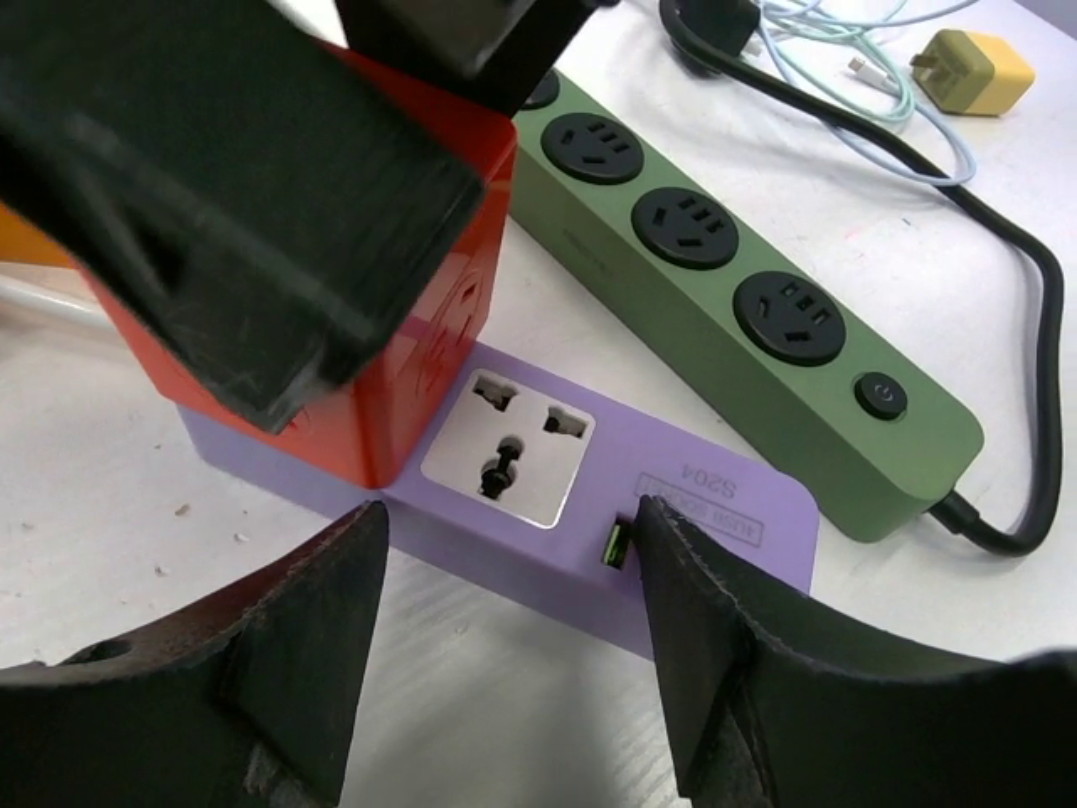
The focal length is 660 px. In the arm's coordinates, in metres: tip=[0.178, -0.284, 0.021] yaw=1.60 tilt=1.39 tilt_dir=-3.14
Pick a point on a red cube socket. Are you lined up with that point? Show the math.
Red cube socket: pixel (357, 433)
Where the gripper would land if it went straight down: (513, 517)
Error right in the image ~ -0.032 m
Error up in the image ~ 0.002 m
Image right, in the arm's axes = (cos(yaw), sin(yaw)) = (cos(1.60), sin(1.60)) = (-0.029, 1.000)
Image up, in the arm's axes = (-sin(yaw), cos(yaw)) = (-1.000, -0.029)
Move = error right * image right + error up * image up = -0.032 * (-0.029, 1.000) + 0.002 * (-1.000, -0.029) = (-0.001, -0.032) m
New position = tip + move = (0.178, -0.284) + (-0.001, -0.032) = (0.177, -0.316) m
Distance to move = sqrt((-0.001)**2 + (-0.032)**2) = 0.032 m
Lined up (within 0.02 m)? 0.032 >= 0.02, so no
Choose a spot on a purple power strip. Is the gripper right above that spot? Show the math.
Purple power strip: pixel (746, 504)
Where the gripper would land if it went straight down: (513, 517)
Error right in the image ~ 0.057 m
Error up in the image ~ 0.006 m
Image right, in the arm's axes = (cos(yaw), sin(yaw)) = (cos(1.60), sin(1.60)) = (-0.029, 1.000)
Image up, in the arm's axes = (-sin(yaw), cos(yaw)) = (-1.000, -0.029)
Move = error right * image right + error up * image up = 0.057 * (-0.029, 1.000) + 0.006 * (-1.000, -0.029) = (-0.008, 0.057) m
New position = tip + move = (0.178, -0.284) + (-0.008, 0.057) = (0.170, -0.227) m
Distance to move = sqrt((-0.008)**2 + 0.057**2) = 0.058 m
Lined up (within 0.02 m)? 0.058 >= 0.02, so no
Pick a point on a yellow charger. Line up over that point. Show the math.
Yellow charger: pixel (970, 71)
Where the gripper would land if it went straight down: (513, 517)
Error right in the image ~ 0.237 m
Error up in the image ~ 0.273 m
Image right, in the arm's axes = (cos(yaw), sin(yaw)) = (cos(1.60), sin(1.60)) = (-0.029, 1.000)
Image up, in the arm's axes = (-sin(yaw), cos(yaw)) = (-1.000, -0.029)
Move = error right * image right + error up * image up = 0.237 * (-0.029, 1.000) + 0.273 * (-1.000, -0.029) = (-0.280, 0.229) m
New position = tip + move = (0.178, -0.284) + (-0.280, 0.229) = (-0.102, -0.055) m
Distance to move = sqrt((-0.280)**2 + 0.229**2) = 0.362 m
Lined up before moving (within 0.02 m)? 0.362 >= 0.02, so no
